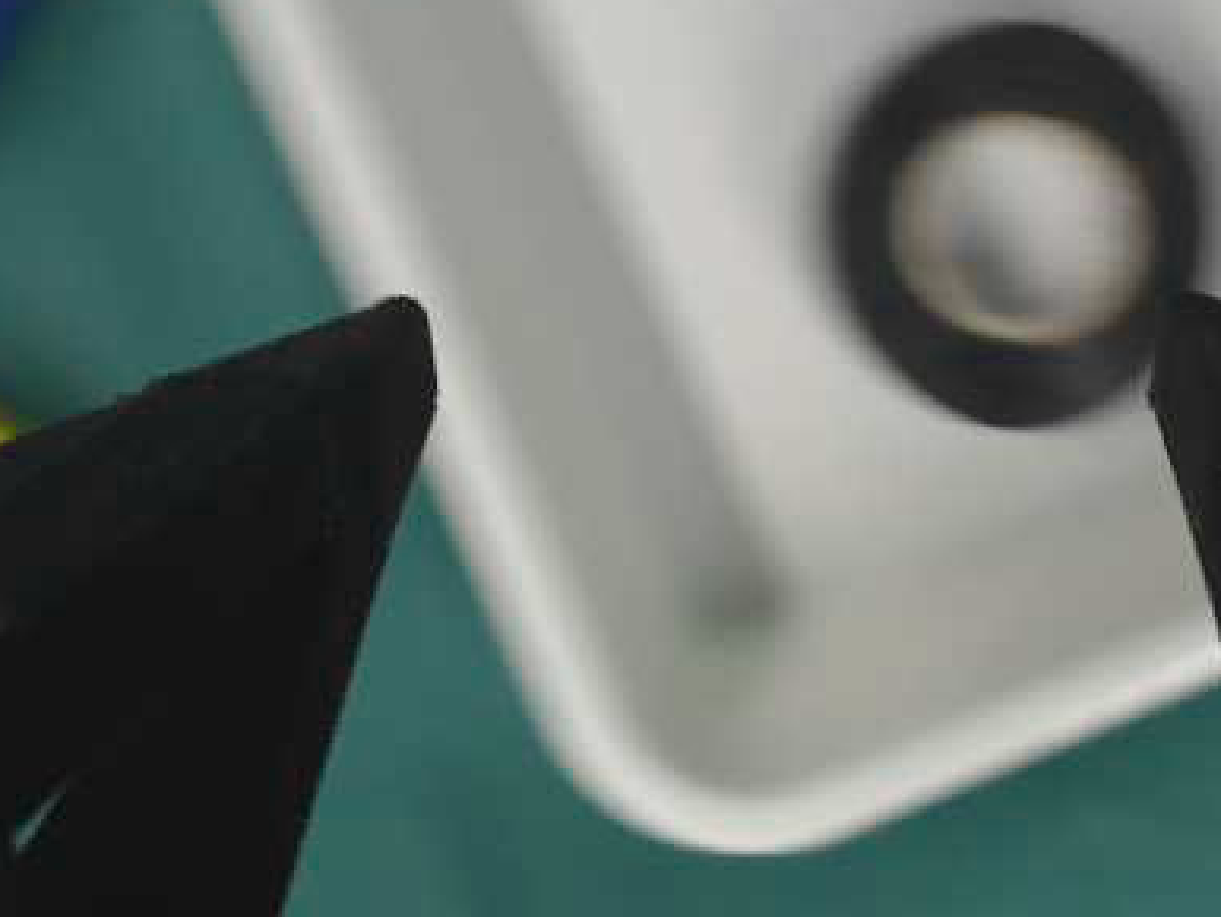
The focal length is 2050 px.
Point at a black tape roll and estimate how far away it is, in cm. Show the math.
Location: (1054, 74)
Edges: (885, 354), (1149, 90)
Span in pixels = √((1149 - 885)² + (354 - 90)²) = 373 px
True span ≈ 6.0 cm
Distance = focal length × true span / span in pixels = 2050 × 6.0 / 373 = 33.0 cm
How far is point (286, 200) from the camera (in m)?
0.333
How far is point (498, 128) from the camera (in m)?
0.336
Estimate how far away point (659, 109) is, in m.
0.340
